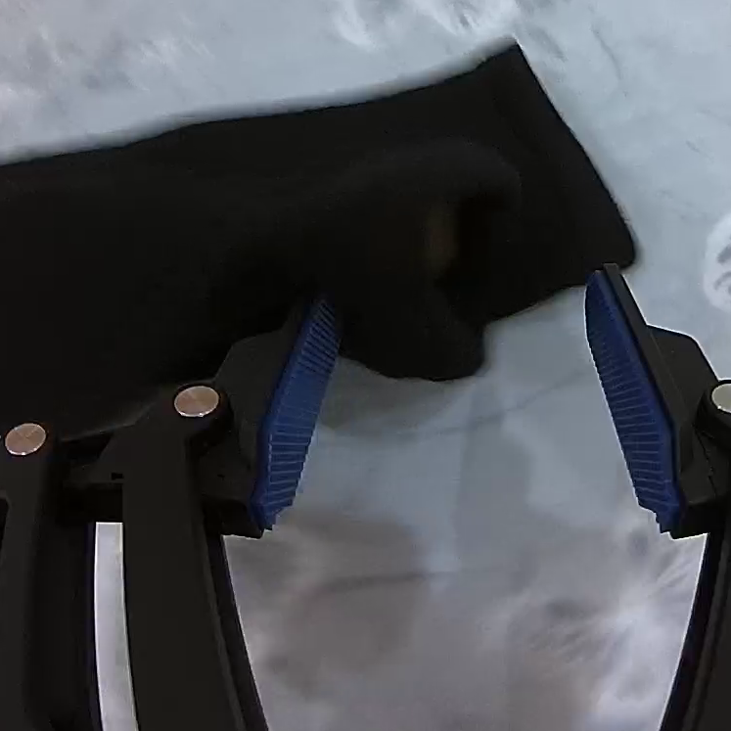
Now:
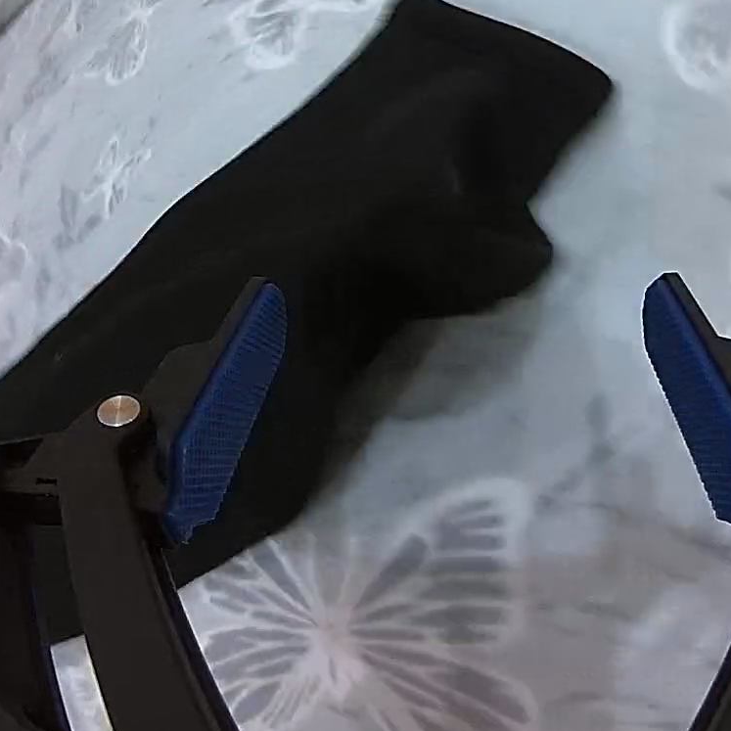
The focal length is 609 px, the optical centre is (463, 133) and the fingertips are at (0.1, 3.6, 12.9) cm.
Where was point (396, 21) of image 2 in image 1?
[482, 70]
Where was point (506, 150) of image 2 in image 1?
[498, 259]
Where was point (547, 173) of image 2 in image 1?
[526, 302]
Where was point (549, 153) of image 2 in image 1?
[540, 285]
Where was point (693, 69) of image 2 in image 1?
[720, 286]
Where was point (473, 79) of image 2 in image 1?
[499, 169]
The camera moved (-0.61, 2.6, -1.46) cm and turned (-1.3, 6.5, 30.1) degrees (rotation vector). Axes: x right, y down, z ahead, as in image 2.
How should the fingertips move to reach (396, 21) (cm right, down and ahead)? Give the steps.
Same point in image 1: (482, 70)
Lens distortion: small
Without the rotation = (482, 70) rotated by (1.3, -6.5, -30.1) degrees = (378, 73)
Parallax in y = 73 − 21 = 52 px
Pixels from centre = 73 − 133 = -60 px
Depth = (focal length × move down − pixels from centre × move ahead) ÷ parallax = (609 × 2.6 − (-60) × (-1.46)) ÷ 52 = (1583.4 − 87.6) ÷ 52 = 1495.8 ÷ 52 = 28.8 cm
Right of the camera = (x − centre x) × depth ÷ focal length = (396 − 463) × 28.8 ÷ 609 = -3.2 cm
Down from the camera = (y − centre y) × depth ÷ focal length = (21 − 133) × 28.8 ÷ 609 = -5.3 cm
From the fingertips = (right, down, depth) − fingertips = (-3.2, -5.3, 28.8) − (0.1, 3.6, 12.9) = (-3.3, -8.9, 15.9) cm
Is that point where the fingertips would close? no
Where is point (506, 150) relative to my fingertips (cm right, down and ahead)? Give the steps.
Same point in image 1: (498, 259)
Lens distortion: small
Without the rotation = (498, 259) rotated by (1.3, -6.5, -30.1) degrees = (486, 228)
Parallax in y = 228 − 150 = 78 px
Pixels from centre = 228 − 133 = 95 px
Depth = (focal length × move down − pixels from centre × move ahead) ÷ parallax = (609 × 2.6 − 95 × (-1.46)) ÷ 78 = (1583.4 − (-138.7)) ÷ 78 = 1722.1 ÷ 78 = 22.1 cm
Right of the camera = (x − centre x) × depth ÷ focal length = (506 − 463) × 22.1 ÷ 609 = 1.6 cm
Down from the camera = (y − centre y) × depth ÷ focal length = (150 − 133) × 22.1 ÷ 609 = 0.6 cm
From the fingertips = (right, down, depth) − fingertips = (1.6, 0.6, 22.1) − (0.1, 3.6, 12.9) = (1.5, -3.0, 9.2) cm
Is that point where the fingertips would close? no
